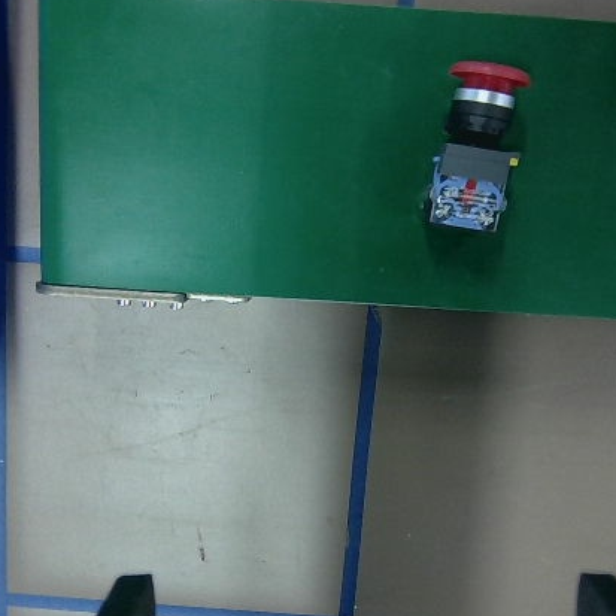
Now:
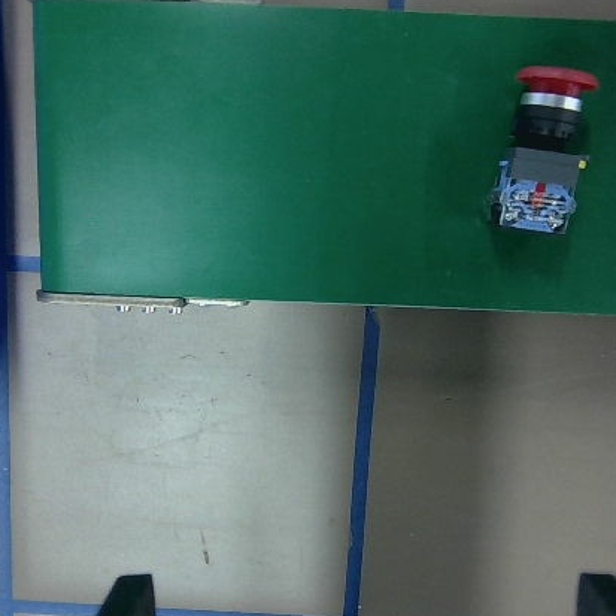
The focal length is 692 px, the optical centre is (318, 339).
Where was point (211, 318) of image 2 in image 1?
[212, 314]
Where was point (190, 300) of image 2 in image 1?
[191, 295]
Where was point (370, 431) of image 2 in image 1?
[370, 431]
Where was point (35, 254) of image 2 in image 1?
[35, 245]
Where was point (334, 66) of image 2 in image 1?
[342, 61]
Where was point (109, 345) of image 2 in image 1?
[108, 338]
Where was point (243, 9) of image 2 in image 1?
[251, 1]
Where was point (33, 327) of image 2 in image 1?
[32, 319]
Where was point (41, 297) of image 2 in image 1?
[40, 289]
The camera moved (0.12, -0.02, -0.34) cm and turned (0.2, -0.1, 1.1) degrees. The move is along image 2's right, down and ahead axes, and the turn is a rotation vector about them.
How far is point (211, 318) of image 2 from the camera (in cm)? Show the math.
Match in image 1: (212, 314)
Lens distortion: small
With the camera's turn undone = (212, 314) rotated by (-0.2, 0.1, -1.1) degrees = (213, 318)
Disparity in x = 213 - 211 = 2 px, too small to triangulate
Depth by eye ≈ 44.6 cm
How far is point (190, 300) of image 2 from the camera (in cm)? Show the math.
Match in image 1: (191, 295)
Lens distortion: small
With the camera's turn undone = (191, 295) rotated by (-0.2, 0.1, -1.1) degrees = (191, 300)
Disparity in x = 191 - 190 = 1 px, too small to triangulate
Depth by eye ≈ 37.3 cm
